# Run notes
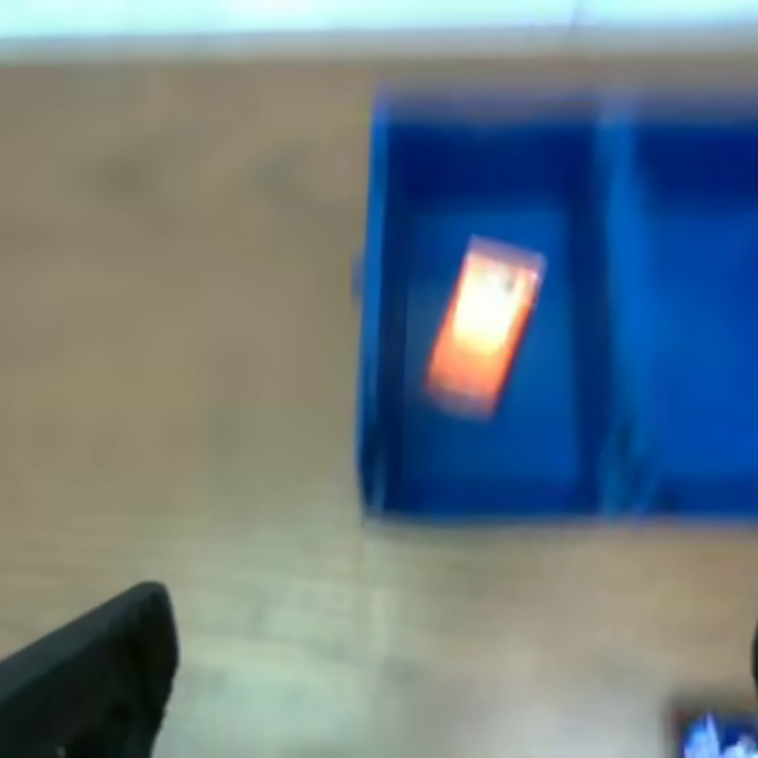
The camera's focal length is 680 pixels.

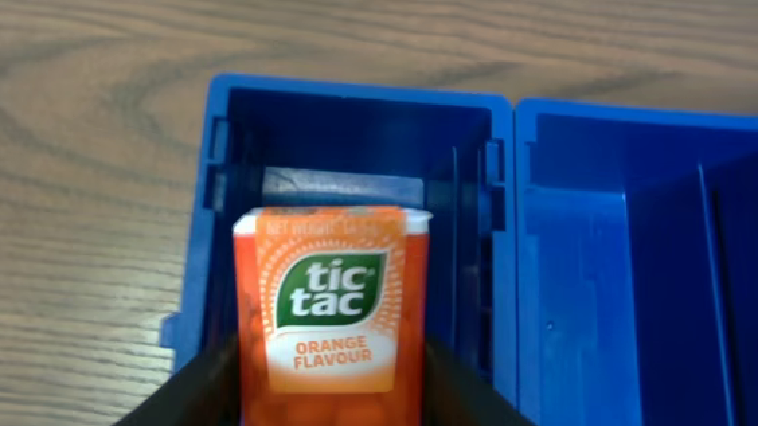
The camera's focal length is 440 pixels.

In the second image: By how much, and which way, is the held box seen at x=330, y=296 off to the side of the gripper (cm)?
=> 0.2 to the right
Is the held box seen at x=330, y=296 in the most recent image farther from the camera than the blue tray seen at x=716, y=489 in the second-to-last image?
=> no
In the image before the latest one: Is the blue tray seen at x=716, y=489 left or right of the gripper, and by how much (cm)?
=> 10.3 to the right
